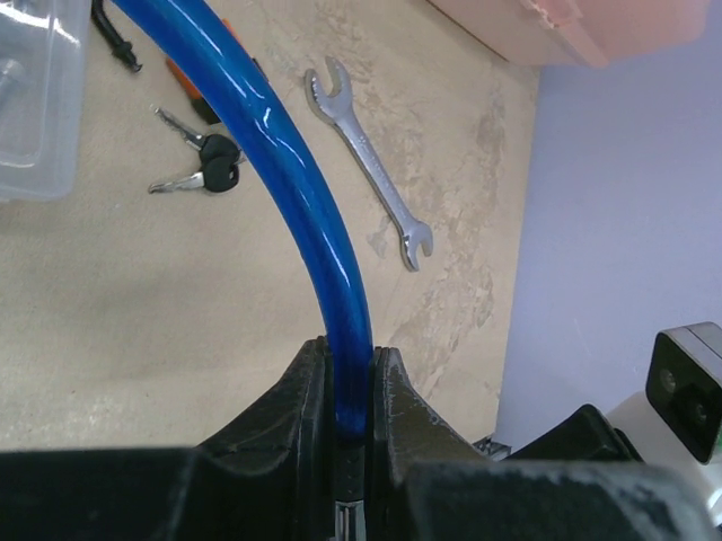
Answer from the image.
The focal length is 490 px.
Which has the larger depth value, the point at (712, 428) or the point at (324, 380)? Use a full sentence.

Between the point at (712, 428) and the point at (324, 380), the one lying at greater depth is the point at (712, 428).

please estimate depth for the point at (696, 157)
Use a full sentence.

The camera sees the point at (696, 157) at a depth of 62.6 centimeters.

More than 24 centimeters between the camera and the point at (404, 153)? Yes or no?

Yes.

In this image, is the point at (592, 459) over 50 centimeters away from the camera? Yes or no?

No.

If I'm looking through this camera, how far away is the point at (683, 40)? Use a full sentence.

The camera is separated from the point at (683, 40) by 48.9 centimeters.

